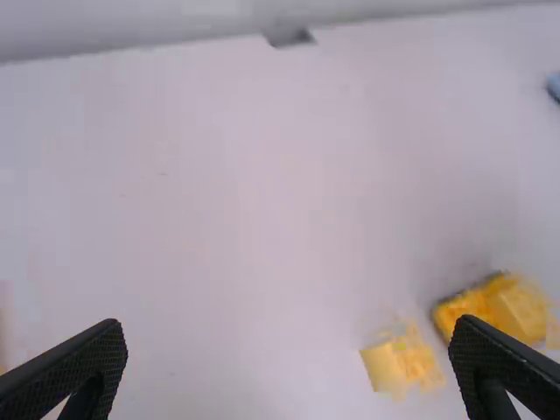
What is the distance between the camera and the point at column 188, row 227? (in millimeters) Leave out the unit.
295
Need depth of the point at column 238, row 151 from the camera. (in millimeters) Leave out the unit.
346
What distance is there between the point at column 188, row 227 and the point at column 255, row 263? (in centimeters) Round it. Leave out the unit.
7
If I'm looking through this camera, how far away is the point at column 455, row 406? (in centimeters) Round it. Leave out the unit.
26
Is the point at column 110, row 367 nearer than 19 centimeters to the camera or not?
yes
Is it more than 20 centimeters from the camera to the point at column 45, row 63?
yes
